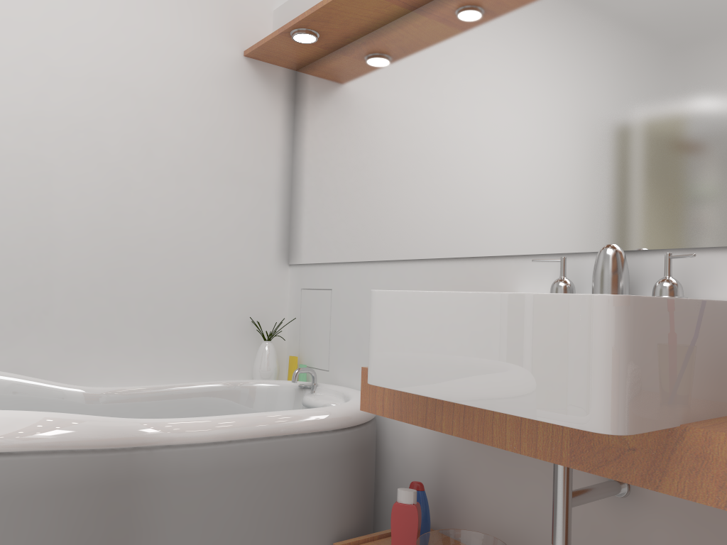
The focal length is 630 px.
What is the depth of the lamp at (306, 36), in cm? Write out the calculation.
Edge pixels: (290, 35), (319, 35)
Physical size ≈ 11.2 cm
Apparent size = 319 - 290 = 29 px
Distance = focal length × physical size / apparent size = 630 × 11.2 / 29 = 243.3 cm
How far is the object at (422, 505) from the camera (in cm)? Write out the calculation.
Edge pixels: (416, 481), (425, 533)
Physical size ≈ 16.1 cm
Apparent size = √((425 - 416)² + (533 - 481)²) = 53 px
Distance = focal length × physical size / apparent size = 630 × 16.1 / 53 = 191.4 cm
